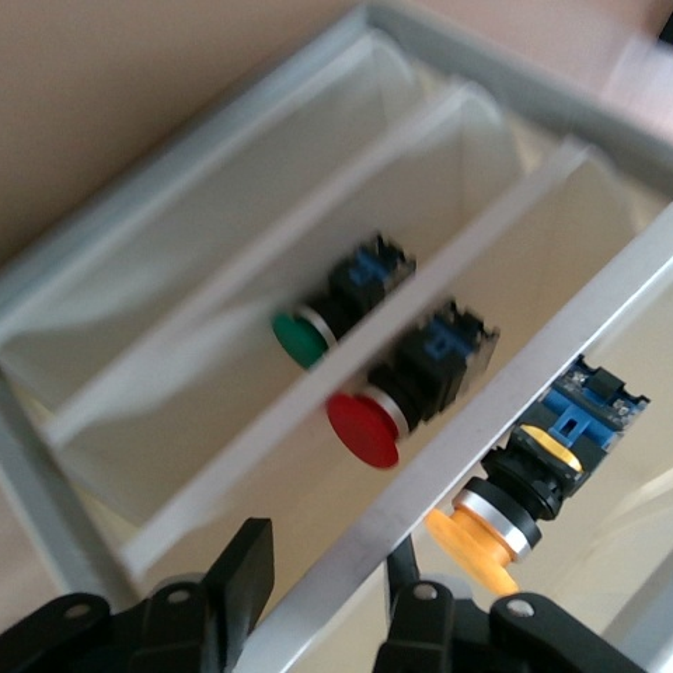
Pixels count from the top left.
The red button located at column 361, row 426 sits 6.4cm from the gripper's fingertips.
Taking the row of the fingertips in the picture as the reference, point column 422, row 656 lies below it.
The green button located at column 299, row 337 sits 13.1cm from the gripper's fingertips.
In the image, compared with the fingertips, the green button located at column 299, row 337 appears higher.
